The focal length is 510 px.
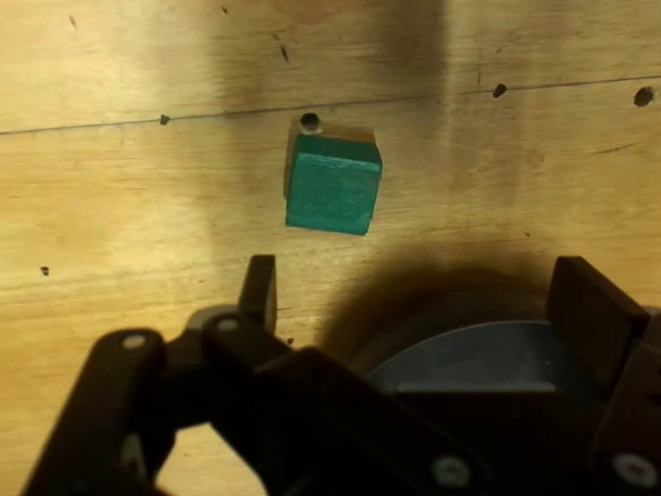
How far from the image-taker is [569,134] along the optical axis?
0.790 ft

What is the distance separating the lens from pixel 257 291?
5.12 inches

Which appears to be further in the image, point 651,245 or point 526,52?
point 651,245

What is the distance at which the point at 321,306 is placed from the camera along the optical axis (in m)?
0.28

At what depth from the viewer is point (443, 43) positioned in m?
0.22

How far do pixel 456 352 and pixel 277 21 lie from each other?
0.619 ft

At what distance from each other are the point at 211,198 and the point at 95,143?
0.194 feet

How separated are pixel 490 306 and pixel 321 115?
12.3 centimetres

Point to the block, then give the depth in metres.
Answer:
(334,189), 0.214 metres

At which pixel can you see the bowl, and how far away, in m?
(474,355), 0.279 m

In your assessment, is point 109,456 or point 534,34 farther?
point 534,34

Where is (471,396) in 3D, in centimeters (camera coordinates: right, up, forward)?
(2.7, -2.8, 9.5)

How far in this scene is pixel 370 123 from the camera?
236mm

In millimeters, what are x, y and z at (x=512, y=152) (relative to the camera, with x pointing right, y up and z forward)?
(87, 46, 244)

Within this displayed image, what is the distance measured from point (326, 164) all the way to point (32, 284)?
0.18 meters

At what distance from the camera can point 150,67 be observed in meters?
0.22

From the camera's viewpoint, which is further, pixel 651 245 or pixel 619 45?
pixel 651 245

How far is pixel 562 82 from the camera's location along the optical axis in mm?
229

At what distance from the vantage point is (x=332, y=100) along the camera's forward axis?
231 mm
